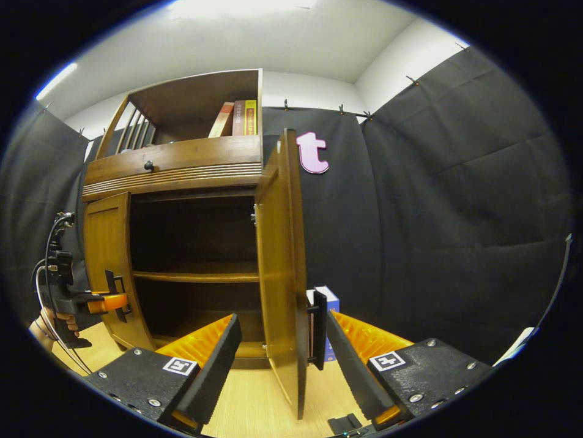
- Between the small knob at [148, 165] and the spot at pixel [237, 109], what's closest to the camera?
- the small knob at [148, 165]
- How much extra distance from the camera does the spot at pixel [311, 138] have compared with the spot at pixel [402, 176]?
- 16.7 centimeters
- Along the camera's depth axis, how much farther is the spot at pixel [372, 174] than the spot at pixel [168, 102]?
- 43.9 centimeters
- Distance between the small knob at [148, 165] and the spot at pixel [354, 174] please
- 96.0 centimeters
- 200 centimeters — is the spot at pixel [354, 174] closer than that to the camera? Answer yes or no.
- yes
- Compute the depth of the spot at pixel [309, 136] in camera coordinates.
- 103.0 centimeters
